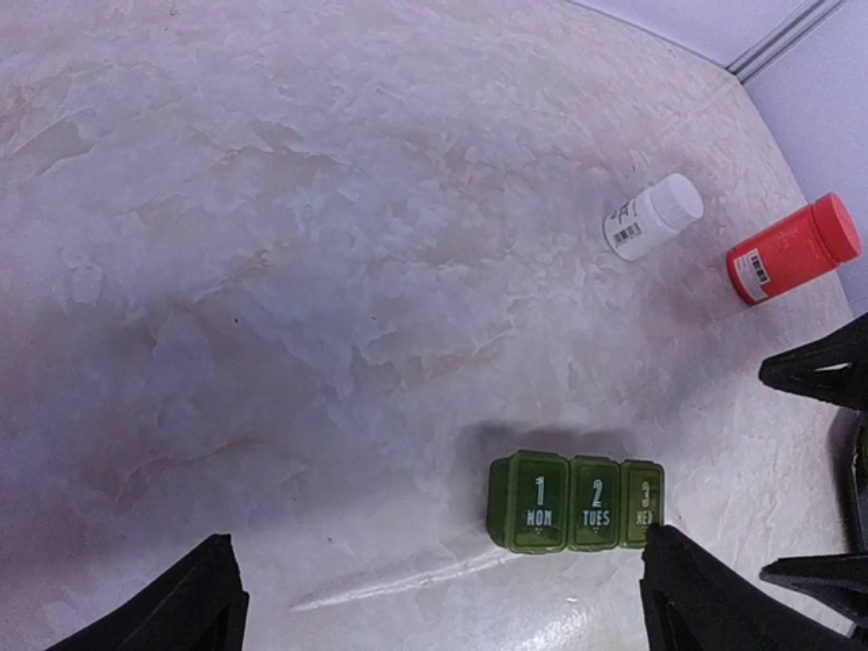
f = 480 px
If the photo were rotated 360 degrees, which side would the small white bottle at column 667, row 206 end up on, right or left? Right
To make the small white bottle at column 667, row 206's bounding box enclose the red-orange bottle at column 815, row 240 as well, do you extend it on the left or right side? Right
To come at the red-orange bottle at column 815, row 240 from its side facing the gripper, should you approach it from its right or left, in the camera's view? Left
